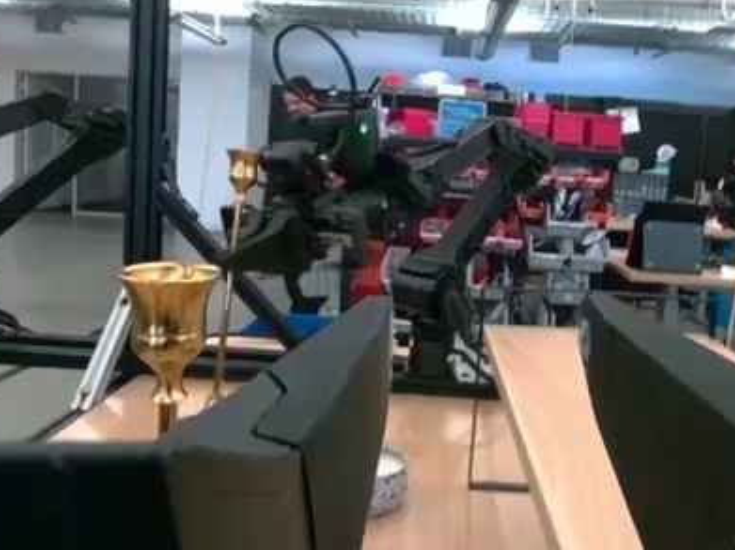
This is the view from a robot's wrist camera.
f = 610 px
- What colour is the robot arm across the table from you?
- The robot arm is black.
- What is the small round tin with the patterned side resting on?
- The wooden tabletop
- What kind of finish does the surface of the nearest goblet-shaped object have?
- Shiny and metallic
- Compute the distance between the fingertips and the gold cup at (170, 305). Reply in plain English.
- Around 13.0 cm, I'd say.
